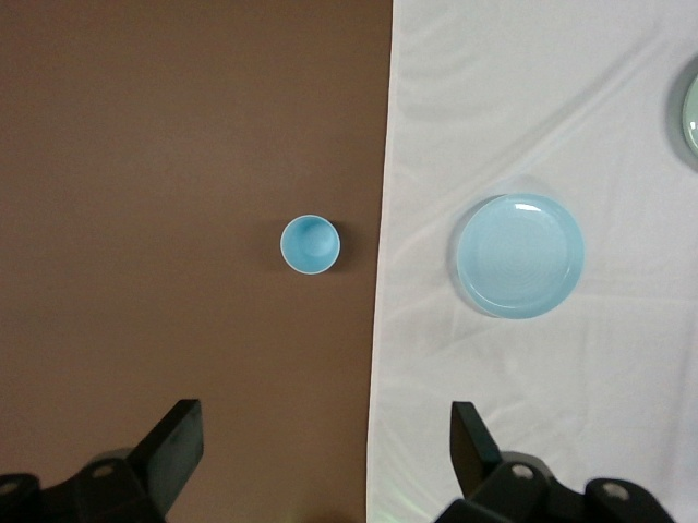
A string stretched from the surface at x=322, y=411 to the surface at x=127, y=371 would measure 315 mm.
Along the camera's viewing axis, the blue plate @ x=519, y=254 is 623 mm out.
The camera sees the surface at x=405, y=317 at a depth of 643 mm.
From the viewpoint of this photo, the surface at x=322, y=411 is 668 mm away.
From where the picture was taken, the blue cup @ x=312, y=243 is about 618 mm away.
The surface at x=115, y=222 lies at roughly 631 mm from the camera.
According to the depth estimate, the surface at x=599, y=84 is 593 mm from the camera.
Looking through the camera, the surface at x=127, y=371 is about 664 mm away.
